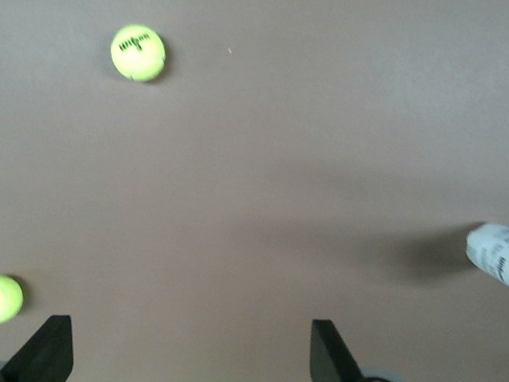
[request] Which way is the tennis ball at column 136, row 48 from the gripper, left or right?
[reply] Left
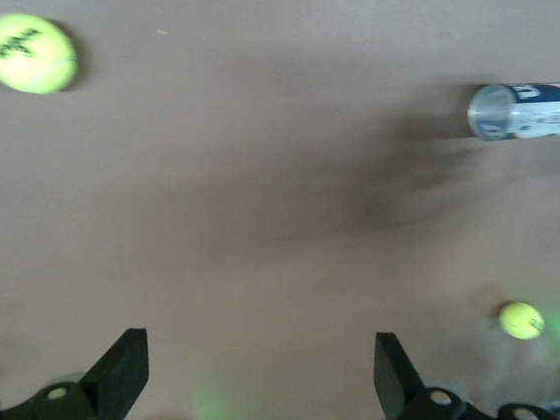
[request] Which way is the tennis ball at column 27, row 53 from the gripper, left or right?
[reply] Left
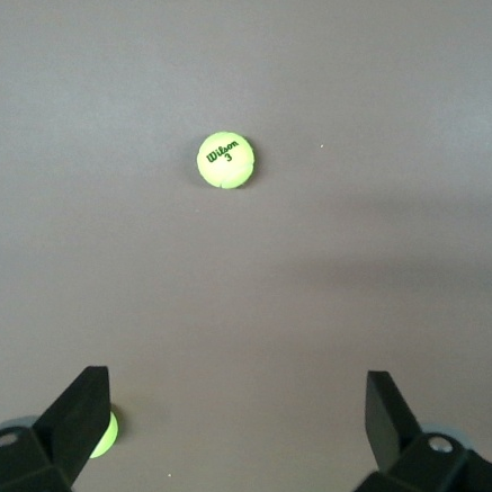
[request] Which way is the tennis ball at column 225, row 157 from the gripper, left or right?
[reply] Left
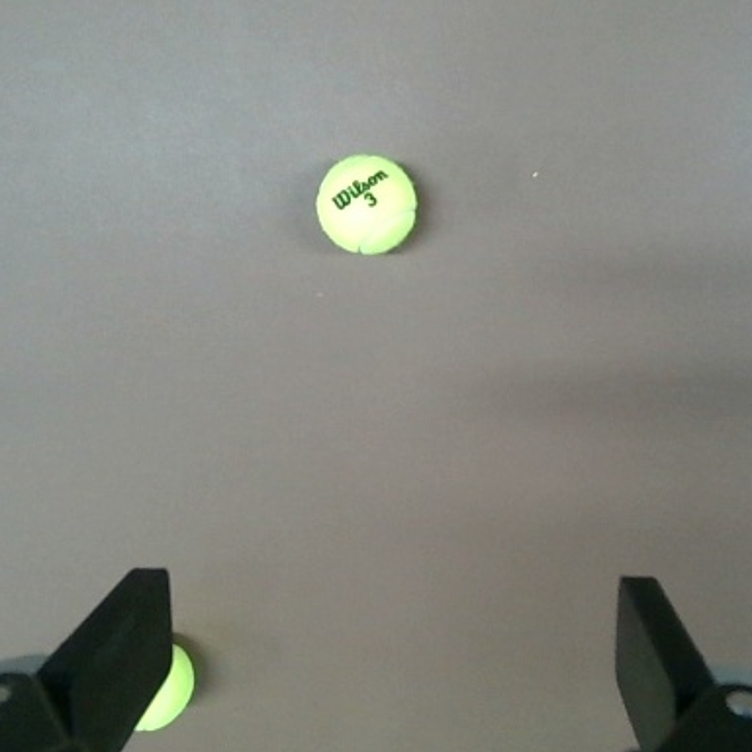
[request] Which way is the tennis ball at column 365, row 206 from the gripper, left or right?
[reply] Left
